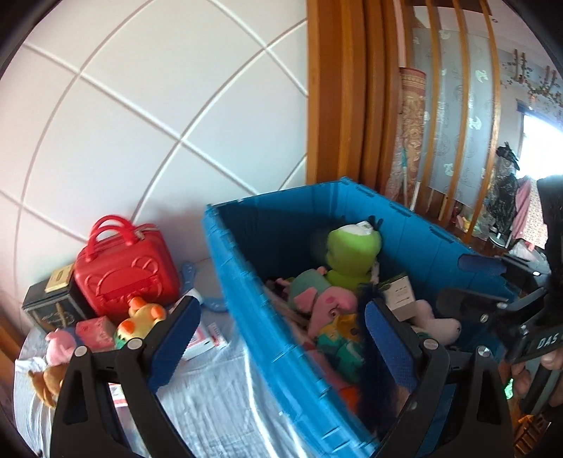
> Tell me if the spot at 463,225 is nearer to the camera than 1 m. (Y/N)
N
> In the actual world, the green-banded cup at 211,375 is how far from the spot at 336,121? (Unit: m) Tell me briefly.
I'd need a view that shows the green-banded cup, and this one doesn't.
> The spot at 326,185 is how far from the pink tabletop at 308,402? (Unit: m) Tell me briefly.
This photo doesn't show any pink tabletop.
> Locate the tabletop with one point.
211,405
